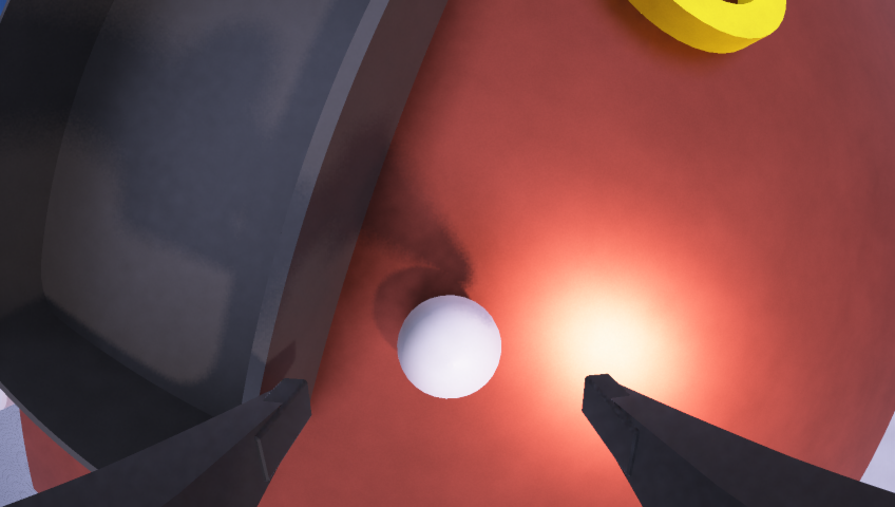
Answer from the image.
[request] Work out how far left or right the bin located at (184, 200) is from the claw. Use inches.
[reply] 4.9 in left
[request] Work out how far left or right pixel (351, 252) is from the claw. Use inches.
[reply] 1.5 in left
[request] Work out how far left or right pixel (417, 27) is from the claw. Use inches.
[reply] 0.4 in left
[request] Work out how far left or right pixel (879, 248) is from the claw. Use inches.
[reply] 12.5 in right
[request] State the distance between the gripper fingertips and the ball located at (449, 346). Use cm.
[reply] about 3.1 cm
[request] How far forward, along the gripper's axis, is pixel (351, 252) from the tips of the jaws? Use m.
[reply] about 0.067 m
